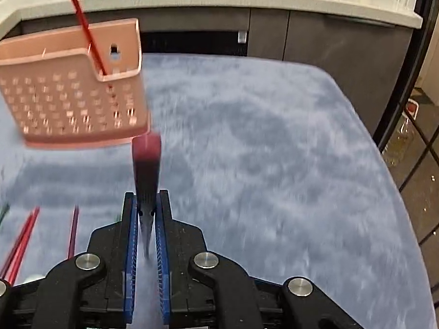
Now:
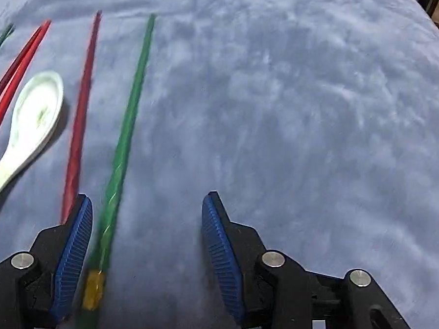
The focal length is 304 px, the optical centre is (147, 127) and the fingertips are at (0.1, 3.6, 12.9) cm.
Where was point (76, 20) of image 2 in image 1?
[59, 211]
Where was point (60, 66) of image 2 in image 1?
[49, 259]
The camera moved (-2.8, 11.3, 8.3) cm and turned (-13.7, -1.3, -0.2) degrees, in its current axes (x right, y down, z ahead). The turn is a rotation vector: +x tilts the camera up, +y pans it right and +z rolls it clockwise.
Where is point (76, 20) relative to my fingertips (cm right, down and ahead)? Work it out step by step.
Same point in image 1: (59, 211)
Lens distortion: too large to triangulate
Depth ≈ 26.2 cm
Right of the camera ≈ -6.6 cm
Down from the camera ≈ -9.8 cm
From the fingertips = (right, down, depth) - fingertips = (-6.6, -9.8, 26.2) - (0.1, 3.6, 12.9) = (-6.7, -13.4, 13.3) cm
Between the fingers? no
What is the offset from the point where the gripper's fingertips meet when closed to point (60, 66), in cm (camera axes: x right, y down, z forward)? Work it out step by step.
Same point in image 1: (49, 259)
Lens distortion: too large to triangulate
Depth ≈ 22.7 cm
Right of the camera ≈ -6.8 cm
Down from the camera ≈ -4.8 cm
From the fingertips = (right, down, depth) - fingertips = (-6.8, -4.8, 22.7) - (0.1, 3.6, 12.9) = (-6.9, -8.4, 9.8) cm
Between the fingers? no
